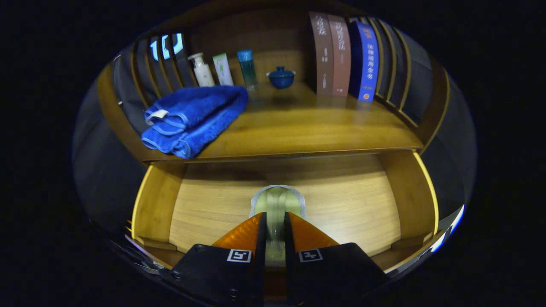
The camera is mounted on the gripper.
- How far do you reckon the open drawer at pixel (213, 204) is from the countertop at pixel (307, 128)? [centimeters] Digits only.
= 24.0
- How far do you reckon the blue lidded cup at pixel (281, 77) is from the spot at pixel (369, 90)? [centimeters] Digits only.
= 20.3
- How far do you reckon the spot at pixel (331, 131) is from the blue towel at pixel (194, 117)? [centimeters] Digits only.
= 19.0
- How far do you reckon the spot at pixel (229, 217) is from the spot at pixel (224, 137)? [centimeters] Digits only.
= 16.7
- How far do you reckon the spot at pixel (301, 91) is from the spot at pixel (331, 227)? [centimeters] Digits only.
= 33.9
